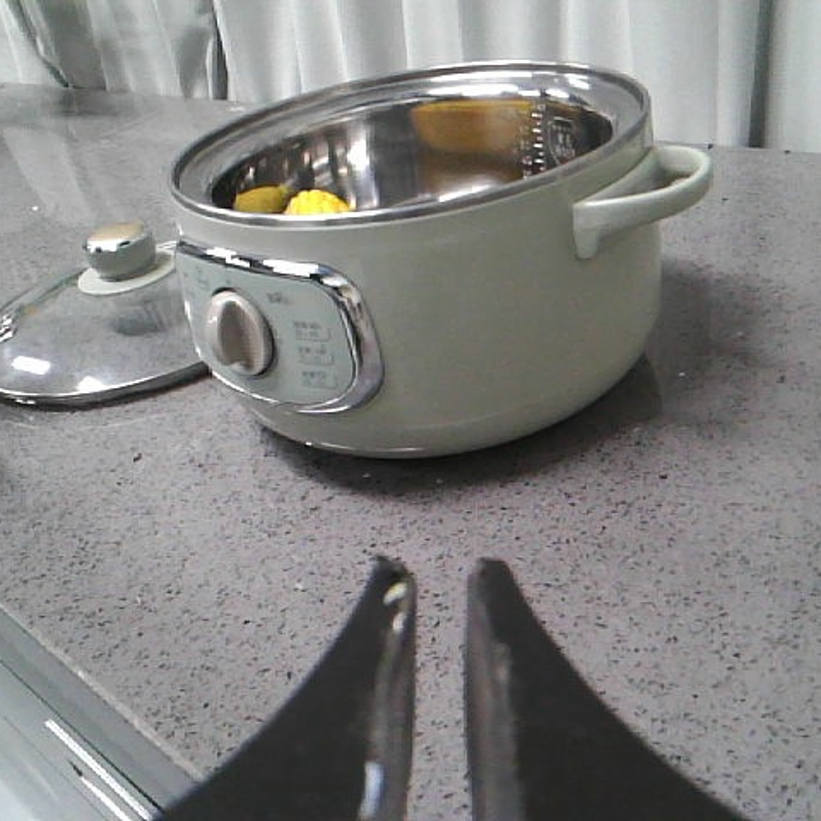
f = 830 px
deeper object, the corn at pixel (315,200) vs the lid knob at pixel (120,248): lid knob
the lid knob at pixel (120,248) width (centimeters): 4.3
